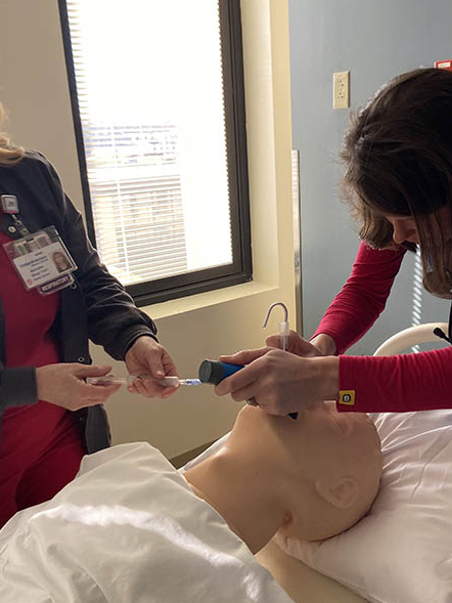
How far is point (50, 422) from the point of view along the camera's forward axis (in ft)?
4.52

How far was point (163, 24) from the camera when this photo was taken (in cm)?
258

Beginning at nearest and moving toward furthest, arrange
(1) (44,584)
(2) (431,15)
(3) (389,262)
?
(1) (44,584)
(3) (389,262)
(2) (431,15)

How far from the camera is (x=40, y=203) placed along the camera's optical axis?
137cm

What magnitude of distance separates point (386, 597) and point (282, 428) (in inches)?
14.9

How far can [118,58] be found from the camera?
2.48 m

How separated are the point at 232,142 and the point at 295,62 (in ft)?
1.56

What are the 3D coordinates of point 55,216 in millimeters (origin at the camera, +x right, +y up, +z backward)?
(-396, 197, -1408)

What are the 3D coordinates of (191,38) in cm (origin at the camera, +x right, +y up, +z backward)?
(-15, 117, -268)

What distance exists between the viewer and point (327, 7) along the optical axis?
8.52 feet

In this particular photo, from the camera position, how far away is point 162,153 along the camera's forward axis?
2704mm

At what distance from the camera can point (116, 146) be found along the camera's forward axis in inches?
100

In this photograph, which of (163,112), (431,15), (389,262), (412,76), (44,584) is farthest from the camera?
(163,112)

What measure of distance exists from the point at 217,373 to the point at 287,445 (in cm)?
25

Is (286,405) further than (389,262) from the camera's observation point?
No

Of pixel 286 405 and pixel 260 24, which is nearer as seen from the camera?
pixel 286 405

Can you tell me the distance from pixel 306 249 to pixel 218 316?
64 cm

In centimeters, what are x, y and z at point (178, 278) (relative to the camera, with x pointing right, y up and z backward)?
(-22, 11, -281)

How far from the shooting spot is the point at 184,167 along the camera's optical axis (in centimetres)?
279

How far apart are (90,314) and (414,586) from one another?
95 cm

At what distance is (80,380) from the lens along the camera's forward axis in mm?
1191

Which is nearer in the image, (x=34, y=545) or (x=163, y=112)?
(x=34, y=545)

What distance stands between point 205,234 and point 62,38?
1.07 metres
